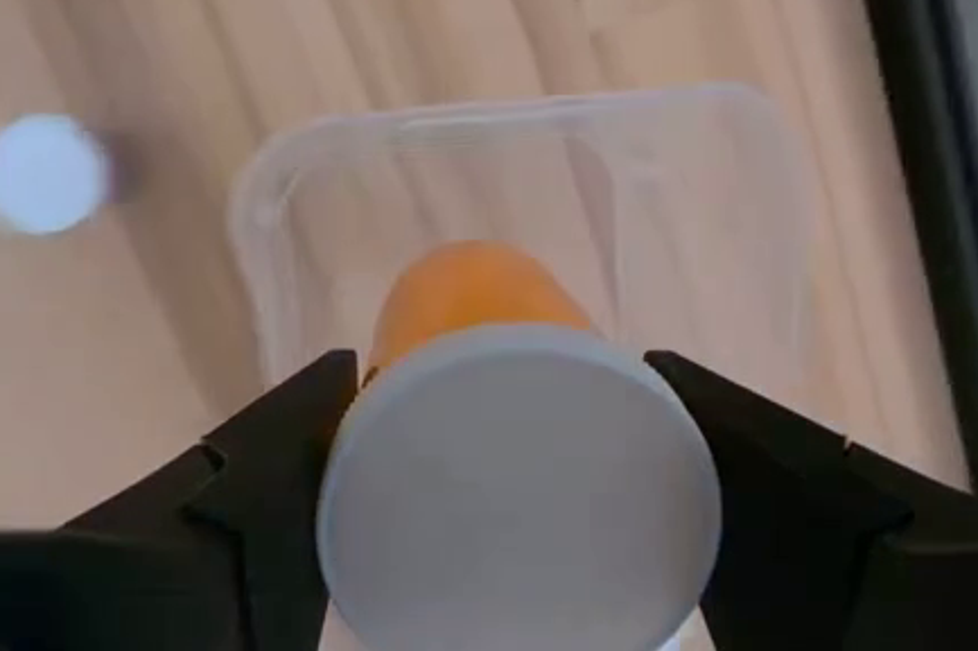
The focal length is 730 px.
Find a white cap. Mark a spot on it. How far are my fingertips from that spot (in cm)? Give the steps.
Where the fingertips would meet: pixel (513, 376), depth ≈ 10.9 cm
White cap: pixel (518, 532), depth ≈ 7.3 cm
Forward = object depth - fingertip depth = 7.3 - 10.9 = -3.6 cm
Right of the fingertips ≈ -0.3 cm
Down from the fingertips ≈ 0.9 cm
Distance = sqrt(forward^2 + right^2 + down^2) = sqrt((-3.6)^2 + (-0.3)^2 + 0.9^2) = 3.7 cm
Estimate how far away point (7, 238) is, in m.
0.220
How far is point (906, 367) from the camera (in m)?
0.302
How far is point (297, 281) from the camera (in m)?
0.241
